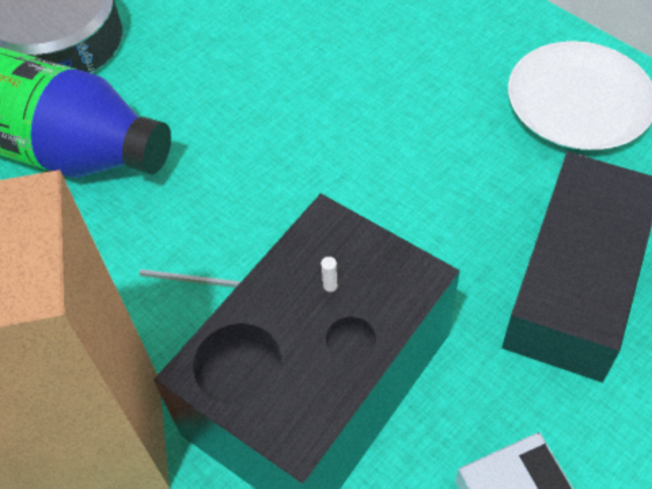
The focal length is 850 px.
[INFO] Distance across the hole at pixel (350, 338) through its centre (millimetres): 22
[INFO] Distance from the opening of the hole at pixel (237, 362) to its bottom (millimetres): 12
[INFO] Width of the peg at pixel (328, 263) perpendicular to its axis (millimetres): 6
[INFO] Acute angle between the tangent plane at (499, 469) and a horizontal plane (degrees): 0
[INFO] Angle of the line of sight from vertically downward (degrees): 34
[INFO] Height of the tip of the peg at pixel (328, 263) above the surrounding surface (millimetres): 19
